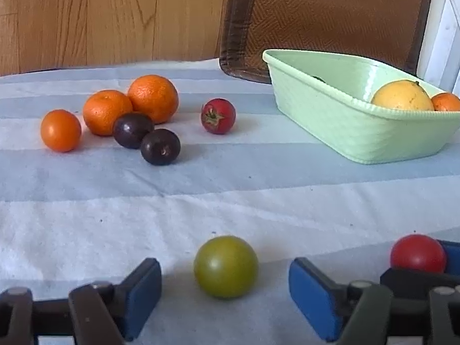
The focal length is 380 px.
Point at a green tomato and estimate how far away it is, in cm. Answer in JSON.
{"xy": [225, 263], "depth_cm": 15.1}
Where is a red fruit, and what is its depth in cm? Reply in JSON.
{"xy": [217, 112], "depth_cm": 28.6}
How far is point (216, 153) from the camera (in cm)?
27.2
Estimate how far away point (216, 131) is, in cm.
29.5
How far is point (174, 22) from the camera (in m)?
0.468
